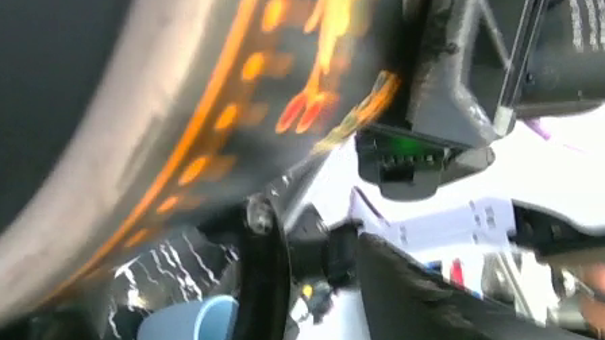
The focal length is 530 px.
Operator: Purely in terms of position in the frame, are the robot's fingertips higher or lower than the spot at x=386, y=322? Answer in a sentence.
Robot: In the frame, the robot's fingertips appear higher than the spot at x=386, y=322.
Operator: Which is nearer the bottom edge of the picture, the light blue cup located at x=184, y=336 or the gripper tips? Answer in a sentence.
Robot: The light blue cup located at x=184, y=336 is closer to the bottom edge than the gripper tips.
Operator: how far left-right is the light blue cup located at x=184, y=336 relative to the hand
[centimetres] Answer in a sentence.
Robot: Measured left/right from the fingertips, the light blue cup located at x=184, y=336 sits 5.4 cm to the left.
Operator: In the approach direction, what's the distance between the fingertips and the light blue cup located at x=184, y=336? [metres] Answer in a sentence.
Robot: Along the tool axis, the light blue cup located at x=184, y=336 sits beyond the tool tip by 0.110 m.
